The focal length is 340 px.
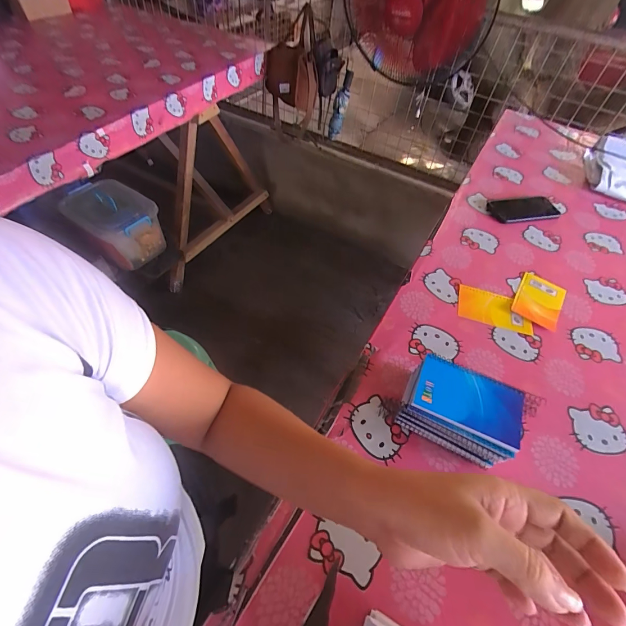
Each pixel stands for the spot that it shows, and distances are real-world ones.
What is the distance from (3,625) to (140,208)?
134.8 centimetres

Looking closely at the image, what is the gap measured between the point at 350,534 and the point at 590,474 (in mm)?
344

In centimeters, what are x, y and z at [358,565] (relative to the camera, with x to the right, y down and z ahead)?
(5.1, 28.5, 38.1)

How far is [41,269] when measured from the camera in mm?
171

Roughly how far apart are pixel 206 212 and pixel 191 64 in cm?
62.4

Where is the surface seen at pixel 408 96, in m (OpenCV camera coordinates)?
(0.373, -0.842, 1.313)

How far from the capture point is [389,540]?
21.2 centimetres

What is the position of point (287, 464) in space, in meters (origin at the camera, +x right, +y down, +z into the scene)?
(-0.021, 0.125, 0.279)

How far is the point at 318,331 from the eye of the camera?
5.623 ft

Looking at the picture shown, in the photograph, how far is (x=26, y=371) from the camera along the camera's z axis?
6.25 inches

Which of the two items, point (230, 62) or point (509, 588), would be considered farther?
point (230, 62)

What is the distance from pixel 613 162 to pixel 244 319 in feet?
5.000

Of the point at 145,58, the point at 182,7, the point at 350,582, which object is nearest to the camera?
the point at 350,582

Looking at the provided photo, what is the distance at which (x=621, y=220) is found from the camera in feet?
2.701

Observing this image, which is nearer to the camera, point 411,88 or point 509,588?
point 509,588

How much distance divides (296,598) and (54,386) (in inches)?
13.64

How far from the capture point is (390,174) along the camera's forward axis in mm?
1601

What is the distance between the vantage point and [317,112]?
1.655 meters

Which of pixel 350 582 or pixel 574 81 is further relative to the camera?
pixel 574 81

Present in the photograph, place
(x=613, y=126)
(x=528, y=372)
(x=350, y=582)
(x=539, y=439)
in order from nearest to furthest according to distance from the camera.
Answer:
(x=350, y=582) < (x=539, y=439) < (x=528, y=372) < (x=613, y=126)

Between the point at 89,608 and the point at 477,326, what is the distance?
23.64 inches

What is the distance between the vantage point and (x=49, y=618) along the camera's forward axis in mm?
150

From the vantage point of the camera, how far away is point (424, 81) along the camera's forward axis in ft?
4.036
